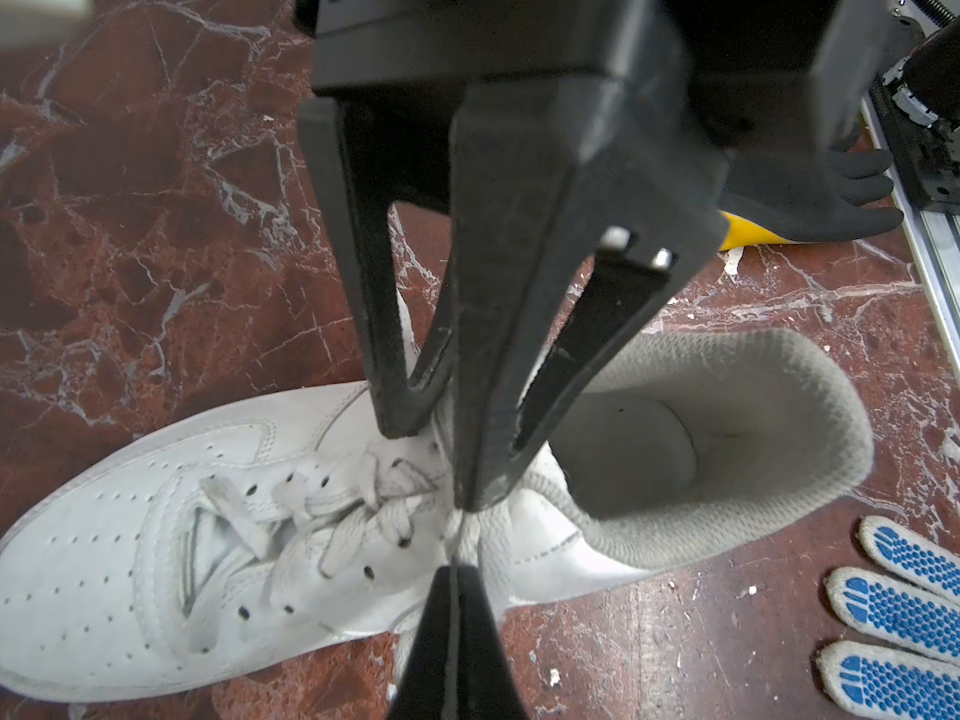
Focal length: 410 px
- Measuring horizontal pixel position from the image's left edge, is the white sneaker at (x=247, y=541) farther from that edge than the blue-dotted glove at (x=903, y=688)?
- no
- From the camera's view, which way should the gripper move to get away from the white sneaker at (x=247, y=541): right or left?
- right
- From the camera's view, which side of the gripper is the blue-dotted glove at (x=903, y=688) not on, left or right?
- left
